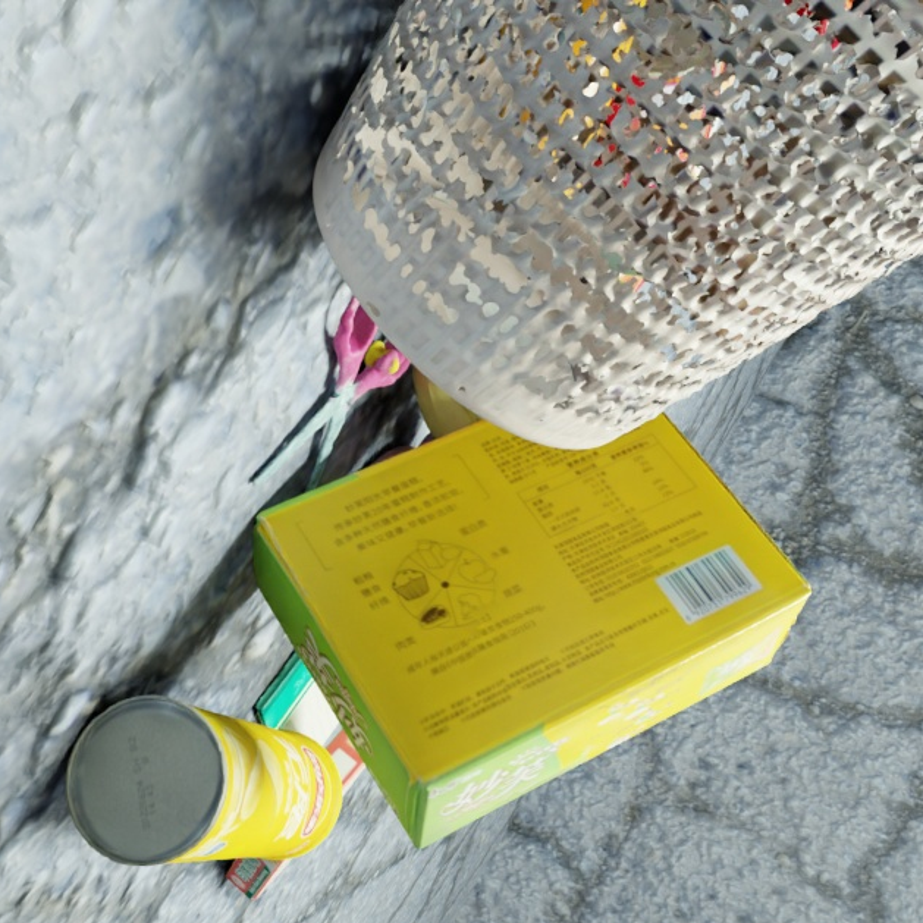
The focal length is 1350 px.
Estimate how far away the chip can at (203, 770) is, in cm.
64.6
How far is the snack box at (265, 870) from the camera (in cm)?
83.2
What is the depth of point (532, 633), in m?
0.596
